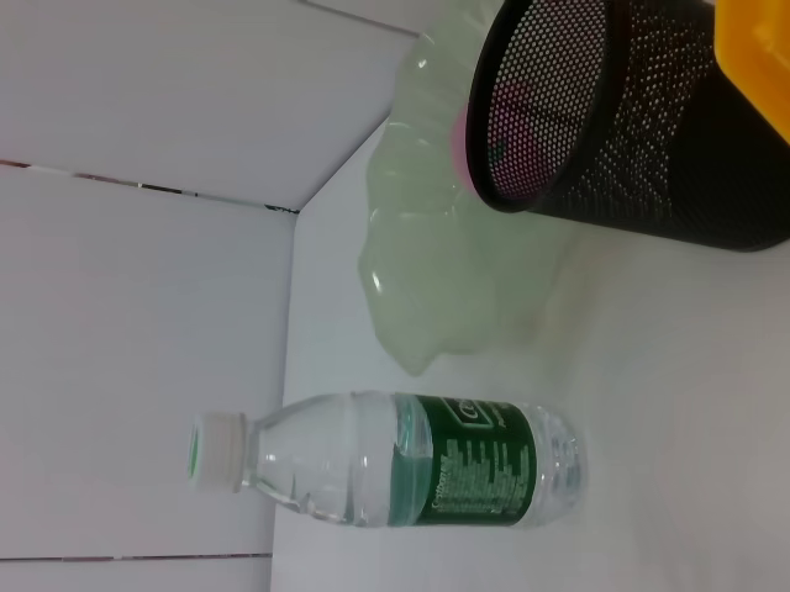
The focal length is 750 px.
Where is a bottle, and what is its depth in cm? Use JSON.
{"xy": [361, 459], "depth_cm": 31.4}
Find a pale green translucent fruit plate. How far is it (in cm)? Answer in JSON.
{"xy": [457, 271], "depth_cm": 47.1}
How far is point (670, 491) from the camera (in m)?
0.301
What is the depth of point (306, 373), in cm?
78.8
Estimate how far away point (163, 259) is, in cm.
84.2
